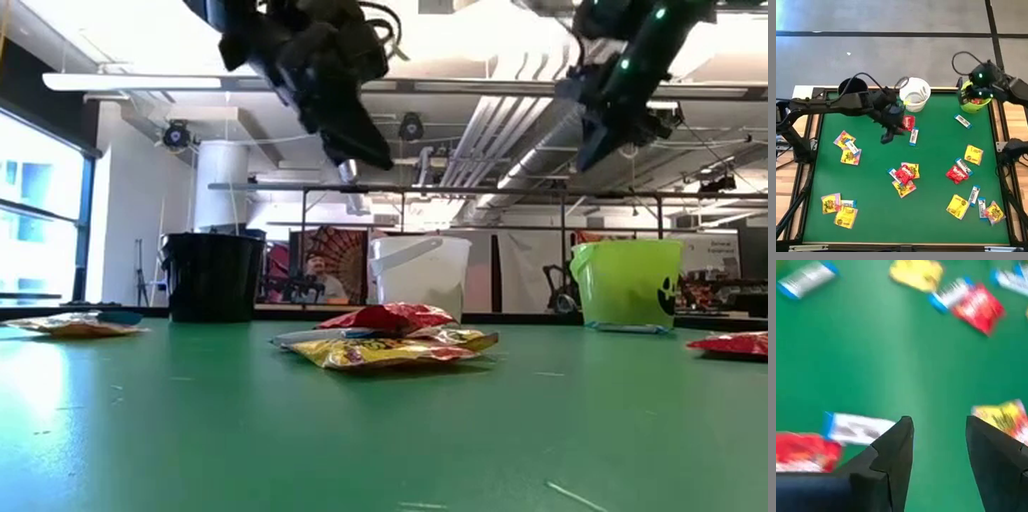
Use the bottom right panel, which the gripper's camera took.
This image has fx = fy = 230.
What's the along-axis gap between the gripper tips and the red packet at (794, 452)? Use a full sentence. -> The remaining forward travel before the fingers are even with the red packet at (794, 452) is 10.7 cm.
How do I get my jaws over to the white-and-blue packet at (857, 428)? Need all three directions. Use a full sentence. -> The gripper-frame move from the fingertips to the white-and-blue packet at (857, 428) is 8.5 cm left, 7.8 cm down and 13.3 cm forward.
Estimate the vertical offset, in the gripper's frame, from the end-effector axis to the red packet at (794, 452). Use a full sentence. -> Relative to where the jaws point in the wrist view, the red packet at (794, 452) is 9.3 cm down.
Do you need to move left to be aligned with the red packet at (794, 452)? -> Yes.
